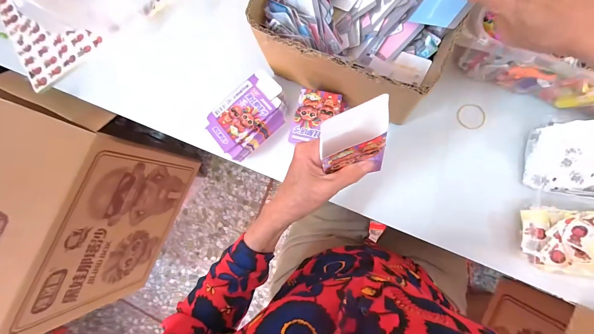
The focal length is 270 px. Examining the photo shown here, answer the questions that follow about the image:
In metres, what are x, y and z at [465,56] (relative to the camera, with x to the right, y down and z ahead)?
(0.264, -0.173, 0.419)

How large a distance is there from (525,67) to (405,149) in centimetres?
19.9

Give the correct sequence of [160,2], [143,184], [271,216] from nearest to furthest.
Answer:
1. [271,216]
2. [160,2]
3. [143,184]

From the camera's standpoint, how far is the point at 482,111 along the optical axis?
17.61 inches

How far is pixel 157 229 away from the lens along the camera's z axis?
938 millimetres

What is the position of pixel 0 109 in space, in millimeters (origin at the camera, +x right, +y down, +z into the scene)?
(-541, -105, 488)

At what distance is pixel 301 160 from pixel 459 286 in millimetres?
444

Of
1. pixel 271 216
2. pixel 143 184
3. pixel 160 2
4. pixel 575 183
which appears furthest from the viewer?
pixel 143 184

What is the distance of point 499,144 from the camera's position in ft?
1.45

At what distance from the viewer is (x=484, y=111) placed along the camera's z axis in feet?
1.46

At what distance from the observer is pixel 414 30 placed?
15.04 inches

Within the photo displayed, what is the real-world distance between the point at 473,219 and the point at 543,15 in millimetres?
305

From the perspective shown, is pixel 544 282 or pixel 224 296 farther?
pixel 544 282

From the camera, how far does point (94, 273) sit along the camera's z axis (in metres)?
0.73

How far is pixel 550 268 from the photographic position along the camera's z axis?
40.3 centimetres

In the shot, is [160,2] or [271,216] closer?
[271,216]

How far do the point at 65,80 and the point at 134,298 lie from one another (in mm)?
954

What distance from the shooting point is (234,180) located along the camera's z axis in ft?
3.85

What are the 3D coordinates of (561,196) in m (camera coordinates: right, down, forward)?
(0.417, 0.047, 0.423)

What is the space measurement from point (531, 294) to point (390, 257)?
50.0 centimetres

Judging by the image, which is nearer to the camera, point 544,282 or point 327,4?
point 327,4

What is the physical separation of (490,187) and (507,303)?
0.49 metres

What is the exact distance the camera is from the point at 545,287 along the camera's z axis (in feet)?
1.35
